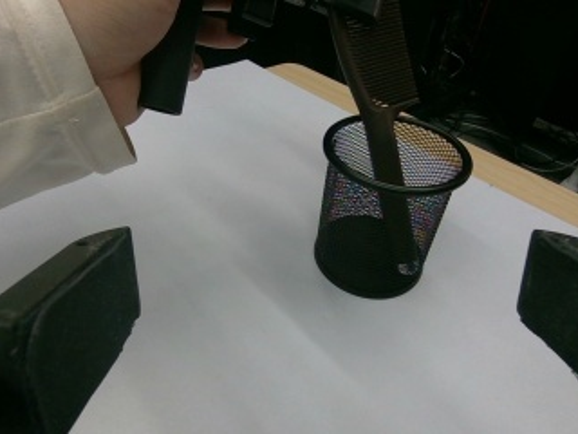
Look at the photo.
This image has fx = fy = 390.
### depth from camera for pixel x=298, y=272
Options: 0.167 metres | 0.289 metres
0.289 metres

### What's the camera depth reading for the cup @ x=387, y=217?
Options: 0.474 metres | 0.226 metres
0.226 metres

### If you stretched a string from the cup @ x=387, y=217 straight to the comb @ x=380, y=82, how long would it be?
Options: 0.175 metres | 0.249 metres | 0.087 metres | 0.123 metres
0.087 metres

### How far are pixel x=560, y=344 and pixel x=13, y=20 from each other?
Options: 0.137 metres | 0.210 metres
0.210 metres

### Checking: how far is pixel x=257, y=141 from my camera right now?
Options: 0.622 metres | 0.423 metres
0.423 metres

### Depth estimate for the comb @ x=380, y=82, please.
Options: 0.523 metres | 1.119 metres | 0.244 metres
0.244 metres

